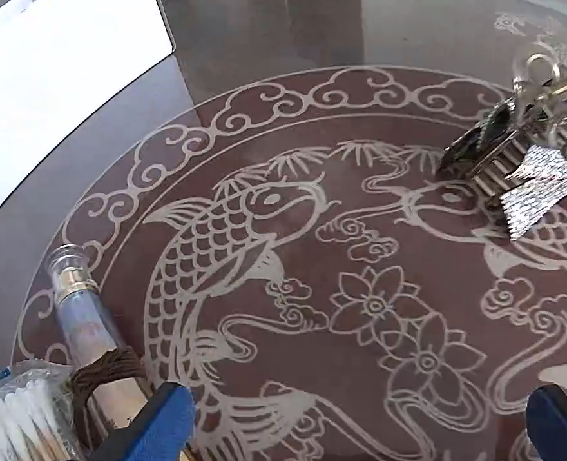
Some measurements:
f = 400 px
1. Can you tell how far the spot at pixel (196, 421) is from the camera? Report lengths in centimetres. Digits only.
12.3
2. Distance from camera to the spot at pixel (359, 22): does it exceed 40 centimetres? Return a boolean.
False
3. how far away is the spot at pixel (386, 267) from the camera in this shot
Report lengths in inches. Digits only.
5.6
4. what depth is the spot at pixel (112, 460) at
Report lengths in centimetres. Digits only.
7.0
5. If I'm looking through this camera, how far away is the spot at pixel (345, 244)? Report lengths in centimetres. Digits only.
15.2
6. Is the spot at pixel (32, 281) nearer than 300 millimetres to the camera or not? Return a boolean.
True
